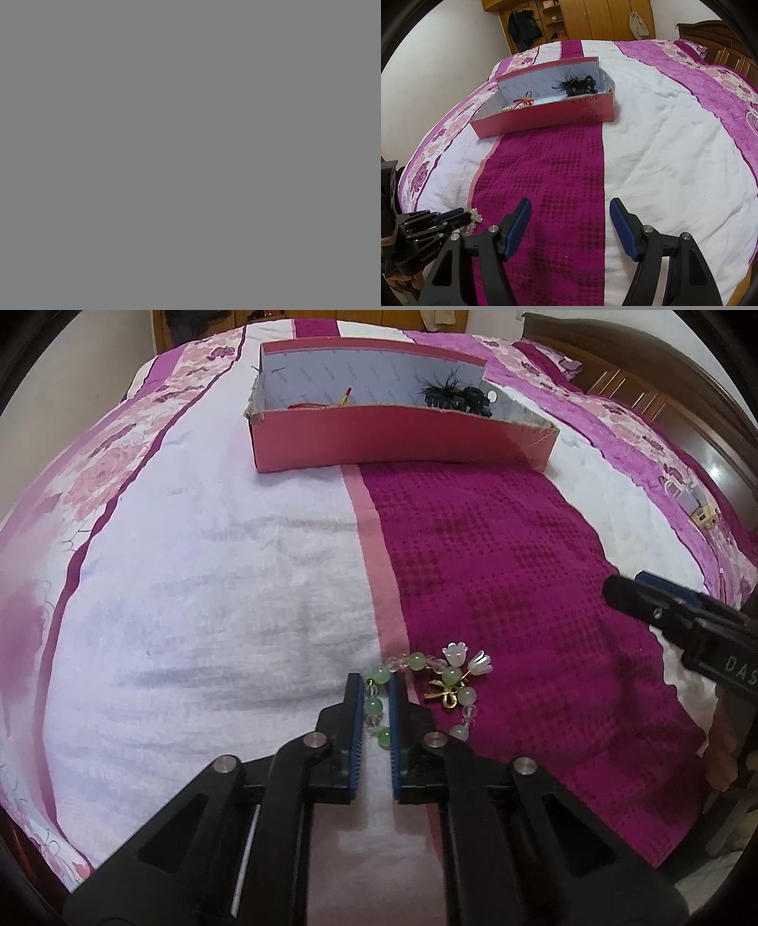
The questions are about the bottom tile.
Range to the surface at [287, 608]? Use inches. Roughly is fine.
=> 5
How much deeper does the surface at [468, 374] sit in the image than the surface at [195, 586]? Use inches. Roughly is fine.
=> 5
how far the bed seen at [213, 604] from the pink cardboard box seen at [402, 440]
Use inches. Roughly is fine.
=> 6
